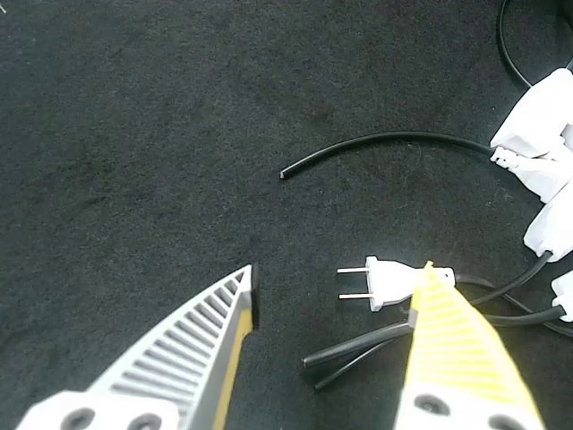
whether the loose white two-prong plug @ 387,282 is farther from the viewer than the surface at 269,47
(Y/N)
N

